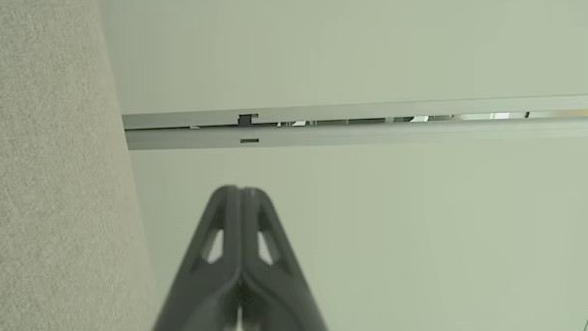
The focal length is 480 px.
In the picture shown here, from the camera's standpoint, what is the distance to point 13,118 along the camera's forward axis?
25.0 centimetres

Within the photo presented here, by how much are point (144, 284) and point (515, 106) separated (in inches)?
22.86

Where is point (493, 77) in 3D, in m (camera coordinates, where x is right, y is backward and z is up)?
(0.276, -0.717, 0.124)

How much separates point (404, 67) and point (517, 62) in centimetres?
15.6

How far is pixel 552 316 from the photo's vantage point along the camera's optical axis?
95.1 cm

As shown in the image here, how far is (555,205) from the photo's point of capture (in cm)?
83.6

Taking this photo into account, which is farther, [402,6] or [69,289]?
[402,6]

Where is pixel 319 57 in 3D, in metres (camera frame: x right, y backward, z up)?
(0.034, -0.677, 0.149)

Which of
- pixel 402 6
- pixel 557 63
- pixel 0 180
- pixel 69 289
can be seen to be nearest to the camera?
pixel 0 180

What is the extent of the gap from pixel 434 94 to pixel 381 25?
130 mm

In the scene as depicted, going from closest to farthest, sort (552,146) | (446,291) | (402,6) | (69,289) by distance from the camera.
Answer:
(69,289) → (402,6) → (552,146) → (446,291)

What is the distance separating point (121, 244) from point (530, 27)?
23.82 inches

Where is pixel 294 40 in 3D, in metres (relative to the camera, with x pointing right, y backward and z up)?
(-0.001, -0.664, 0.170)

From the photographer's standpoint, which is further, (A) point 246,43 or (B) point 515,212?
(B) point 515,212

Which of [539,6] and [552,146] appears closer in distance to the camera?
[539,6]

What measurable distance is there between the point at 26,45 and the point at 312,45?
1.471 feet

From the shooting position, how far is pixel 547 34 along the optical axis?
706 mm

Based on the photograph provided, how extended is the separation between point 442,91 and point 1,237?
62.1 centimetres

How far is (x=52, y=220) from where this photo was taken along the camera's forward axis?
294 mm

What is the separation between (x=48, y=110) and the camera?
295mm

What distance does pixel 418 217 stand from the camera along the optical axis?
824 millimetres

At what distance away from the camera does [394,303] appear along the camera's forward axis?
899mm

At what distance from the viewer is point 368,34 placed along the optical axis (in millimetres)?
674
